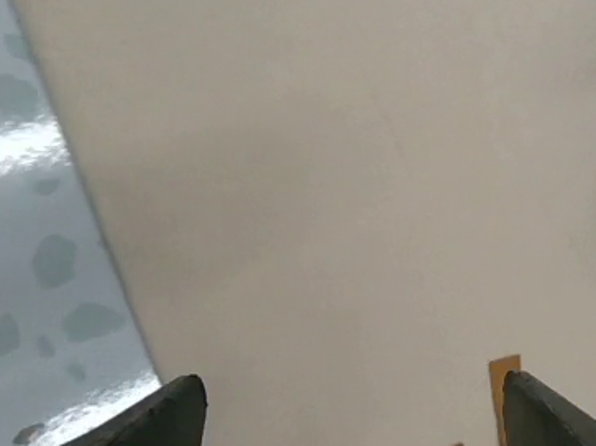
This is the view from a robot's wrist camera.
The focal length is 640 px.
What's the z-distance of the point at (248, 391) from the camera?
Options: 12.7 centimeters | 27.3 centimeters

27.3 centimeters

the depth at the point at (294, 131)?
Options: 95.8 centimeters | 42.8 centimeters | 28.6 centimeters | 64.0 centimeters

28.6 centimeters

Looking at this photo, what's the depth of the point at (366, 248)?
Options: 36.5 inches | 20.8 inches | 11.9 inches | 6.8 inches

11.9 inches

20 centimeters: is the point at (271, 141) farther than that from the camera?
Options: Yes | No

Yes

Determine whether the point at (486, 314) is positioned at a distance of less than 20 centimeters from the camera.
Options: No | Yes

No

